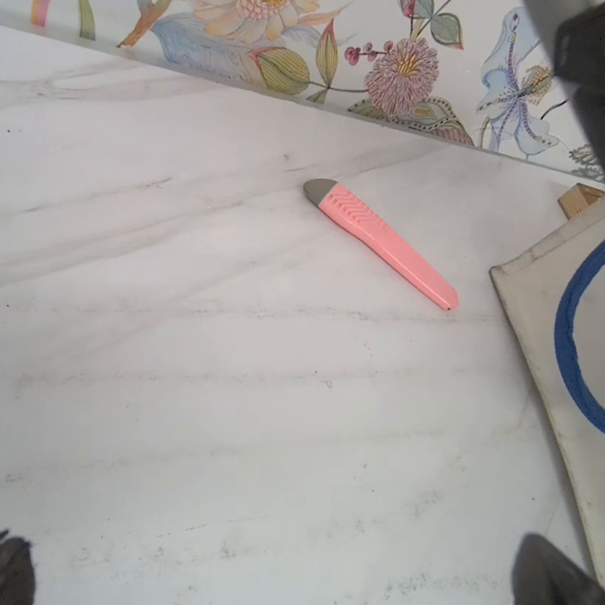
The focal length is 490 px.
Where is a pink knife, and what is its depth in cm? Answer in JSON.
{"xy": [334, 199], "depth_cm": 40.0}
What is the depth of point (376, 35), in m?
0.50
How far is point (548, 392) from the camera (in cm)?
39.4
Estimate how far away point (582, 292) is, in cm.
36.0
